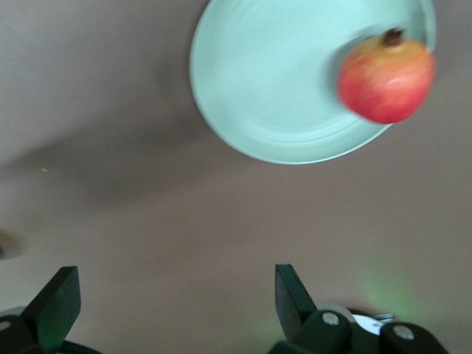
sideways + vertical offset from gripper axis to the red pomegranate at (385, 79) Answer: Right: 6.6 in and up: 4.1 in.
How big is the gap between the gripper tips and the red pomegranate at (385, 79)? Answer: About 9.1 in.
